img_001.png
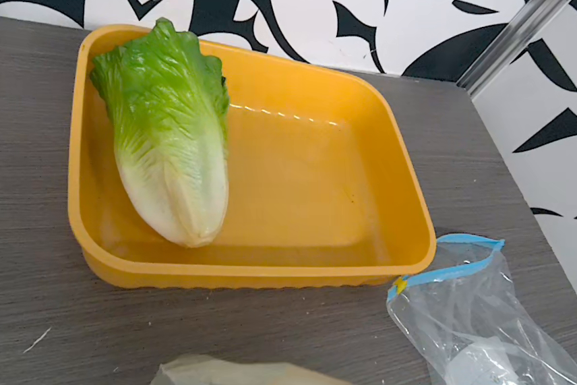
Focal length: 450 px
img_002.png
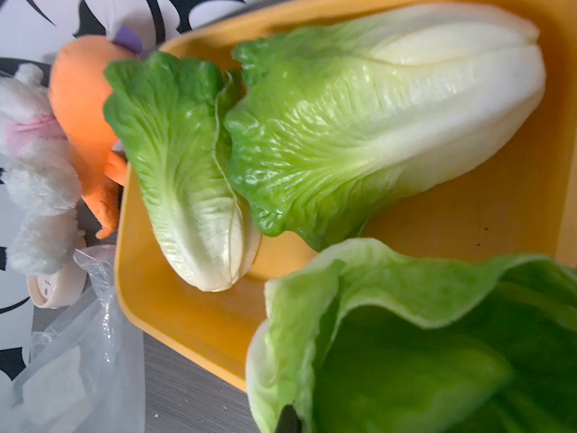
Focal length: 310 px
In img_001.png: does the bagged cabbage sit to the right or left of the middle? left
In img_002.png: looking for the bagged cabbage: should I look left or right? right
